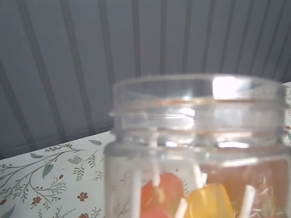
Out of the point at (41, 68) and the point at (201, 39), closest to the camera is the point at (41, 68).
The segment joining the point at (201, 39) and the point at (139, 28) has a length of 15.0 centimeters.
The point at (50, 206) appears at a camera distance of 40.5 centimeters.
